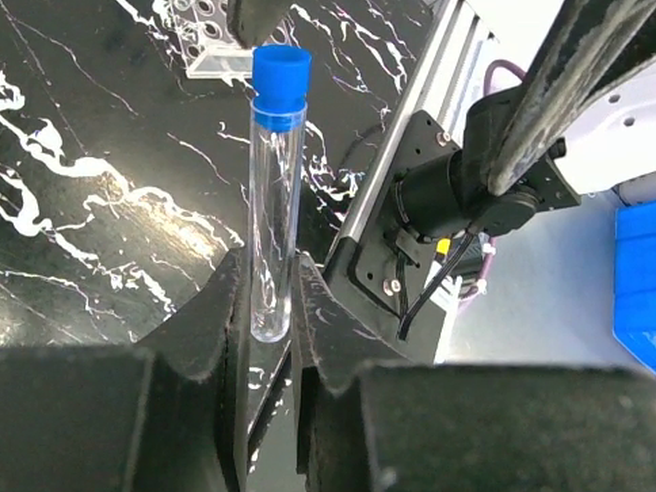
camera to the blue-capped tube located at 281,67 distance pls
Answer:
109 mm
